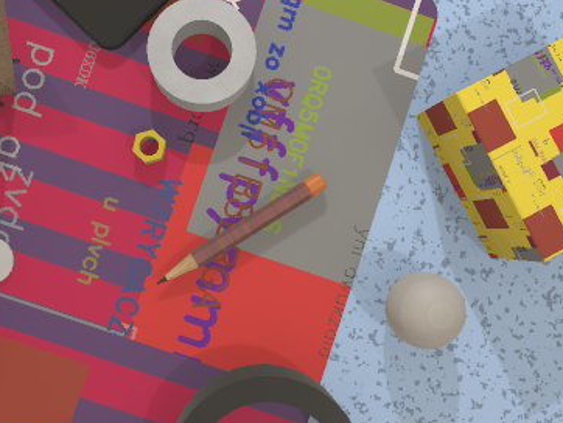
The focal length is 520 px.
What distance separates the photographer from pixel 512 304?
309mm

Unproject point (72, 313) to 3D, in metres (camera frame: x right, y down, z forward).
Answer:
(-0.114, 0.056, 0.272)

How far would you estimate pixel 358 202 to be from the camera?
0.976 ft

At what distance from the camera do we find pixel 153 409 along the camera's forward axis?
27.6 cm

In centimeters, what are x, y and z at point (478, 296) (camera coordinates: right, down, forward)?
(11.0, 4.8, 30.6)

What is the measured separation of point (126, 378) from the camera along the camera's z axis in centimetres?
27.5

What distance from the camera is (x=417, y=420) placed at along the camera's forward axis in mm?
298

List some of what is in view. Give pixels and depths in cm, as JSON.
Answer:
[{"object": "nut", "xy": [142, 139], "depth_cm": 27.4}, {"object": "box", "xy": [560, 145], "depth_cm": 26.3}, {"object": "pencil", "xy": [249, 226], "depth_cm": 27.8}, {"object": "ball", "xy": [425, 310], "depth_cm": 26.1}]

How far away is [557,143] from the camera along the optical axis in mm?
263

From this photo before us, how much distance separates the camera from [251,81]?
0.957 ft

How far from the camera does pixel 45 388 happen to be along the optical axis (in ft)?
0.881
